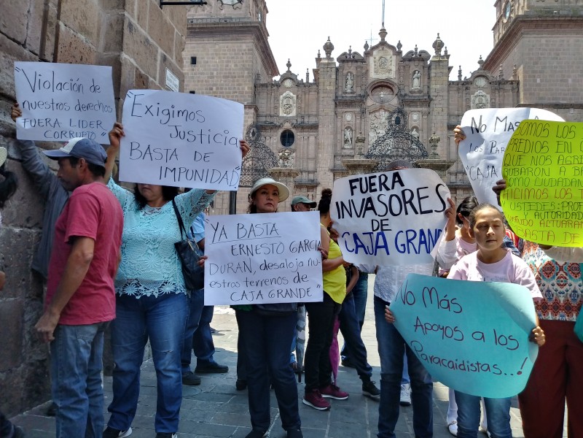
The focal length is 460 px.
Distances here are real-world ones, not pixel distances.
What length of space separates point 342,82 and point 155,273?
29334 millimetres

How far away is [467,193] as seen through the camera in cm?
2820

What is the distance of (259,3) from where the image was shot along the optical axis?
3222 centimetres

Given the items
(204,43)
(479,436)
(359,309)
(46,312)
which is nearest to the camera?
(46,312)

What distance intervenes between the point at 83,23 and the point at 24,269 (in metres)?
2.32

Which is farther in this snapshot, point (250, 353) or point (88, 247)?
point (250, 353)

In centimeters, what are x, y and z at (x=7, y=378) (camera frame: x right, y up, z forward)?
(-211, -118, 343)

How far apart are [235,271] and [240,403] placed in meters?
1.48

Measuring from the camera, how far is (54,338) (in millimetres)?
2441

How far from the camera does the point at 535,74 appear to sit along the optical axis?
1121 inches

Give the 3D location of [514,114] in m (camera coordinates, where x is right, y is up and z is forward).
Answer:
(1.57, 0.73, 3.24)

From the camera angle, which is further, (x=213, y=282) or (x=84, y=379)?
(x=213, y=282)

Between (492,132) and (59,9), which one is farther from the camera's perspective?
(59,9)

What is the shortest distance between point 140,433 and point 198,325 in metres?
1.63

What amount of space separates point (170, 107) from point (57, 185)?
124 cm

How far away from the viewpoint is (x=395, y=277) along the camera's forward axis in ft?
10.5

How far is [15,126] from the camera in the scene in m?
3.44

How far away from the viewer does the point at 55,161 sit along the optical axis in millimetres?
3941

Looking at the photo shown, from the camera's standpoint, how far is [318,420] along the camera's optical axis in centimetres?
372

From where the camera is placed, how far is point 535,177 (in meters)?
2.80

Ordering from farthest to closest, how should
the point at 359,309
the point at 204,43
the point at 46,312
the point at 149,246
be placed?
1. the point at 204,43
2. the point at 359,309
3. the point at 149,246
4. the point at 46,312

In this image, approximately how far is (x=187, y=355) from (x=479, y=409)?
9.79 ft

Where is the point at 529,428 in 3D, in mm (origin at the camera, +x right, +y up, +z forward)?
(1448, -1275, 2807)
